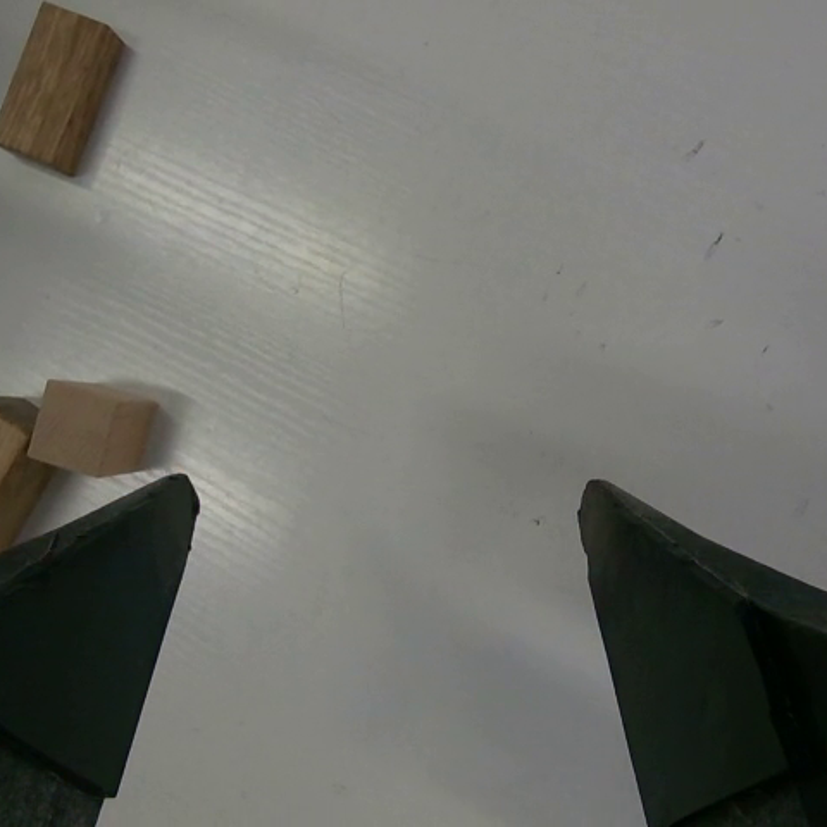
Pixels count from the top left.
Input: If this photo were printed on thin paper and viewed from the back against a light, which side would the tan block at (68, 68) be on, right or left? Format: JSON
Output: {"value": "right"}
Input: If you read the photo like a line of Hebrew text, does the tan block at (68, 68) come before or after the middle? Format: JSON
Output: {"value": "after"}
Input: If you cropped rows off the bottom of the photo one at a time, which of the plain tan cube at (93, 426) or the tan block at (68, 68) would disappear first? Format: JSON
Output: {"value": "the plain tan cube"}
